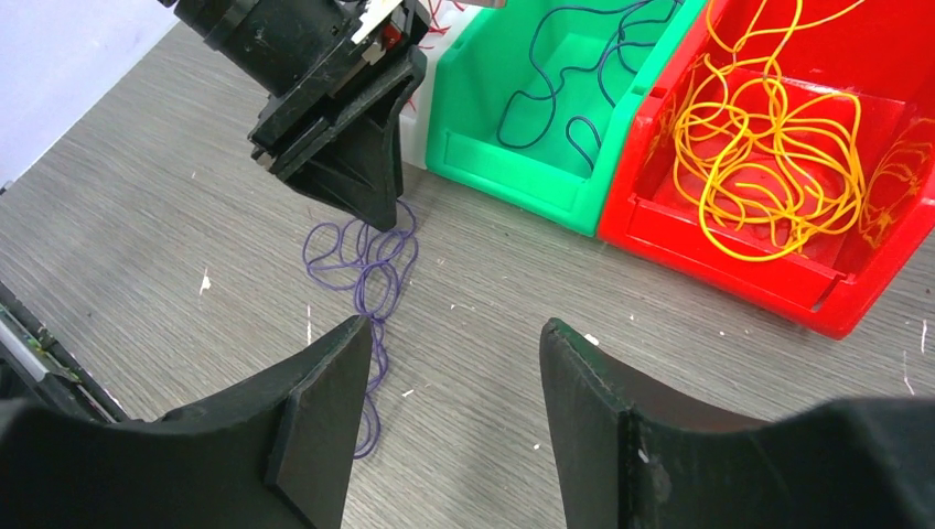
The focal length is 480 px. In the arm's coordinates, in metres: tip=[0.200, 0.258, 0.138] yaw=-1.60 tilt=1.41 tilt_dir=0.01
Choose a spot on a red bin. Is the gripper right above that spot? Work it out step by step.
Red bin: at (864, 55)
Where the gripper would land: (520, 418)
Gap right in the image ≈ 0.212 m
Gap up in the image ≈ 0.173 m
Image right, in the arm's axes = (cos(yaw), sin(yaw)) = (cos(-1.60), sin(-1.60)) = (-0.029, -1.000)
Image up, in the arm's axes = (-sin(yaw), cos(yaw)) = (1.000, -0.029)
Move = gap right · image right + gap up · image up = 0.212 · (-0.029, -1.000) + 0.173 · (1.000, -0.029) = (0.167, -0.217) m
Target = tip + move = (0.200, 0.258) + (0.167, -0.217) = (0.367, 0.041) m
Length of the move = √(0.167² + (-0.217)²) = 0.274 m
Lined up (within 0.02 m)? 0.274 ≥ 0.02, so no
